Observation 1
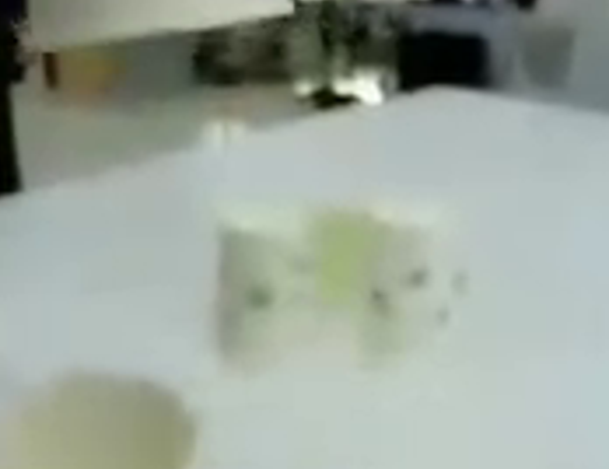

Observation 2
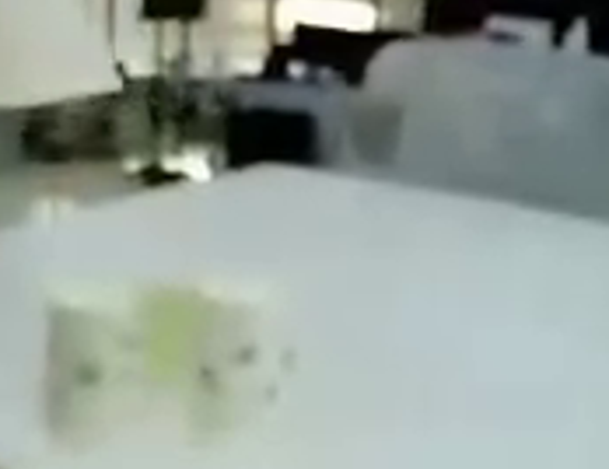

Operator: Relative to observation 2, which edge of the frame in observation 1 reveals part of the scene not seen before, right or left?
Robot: left
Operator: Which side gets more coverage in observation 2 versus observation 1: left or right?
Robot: right
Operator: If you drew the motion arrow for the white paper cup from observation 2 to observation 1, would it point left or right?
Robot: right
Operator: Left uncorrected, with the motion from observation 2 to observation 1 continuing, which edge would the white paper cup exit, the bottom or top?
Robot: top
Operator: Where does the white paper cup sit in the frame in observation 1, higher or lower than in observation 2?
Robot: higher
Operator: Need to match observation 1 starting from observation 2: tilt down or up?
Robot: down
